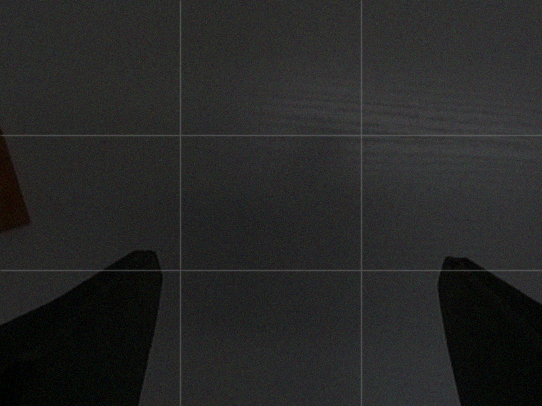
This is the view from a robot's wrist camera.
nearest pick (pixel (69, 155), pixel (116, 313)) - pixel (116, 313)
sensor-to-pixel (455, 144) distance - 34.9 centimetres
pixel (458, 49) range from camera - 34.4 centimetres
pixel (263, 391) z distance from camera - 37.2 centimetres
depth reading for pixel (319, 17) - 34.8 centimetres
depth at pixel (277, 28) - 35.0 centimetres
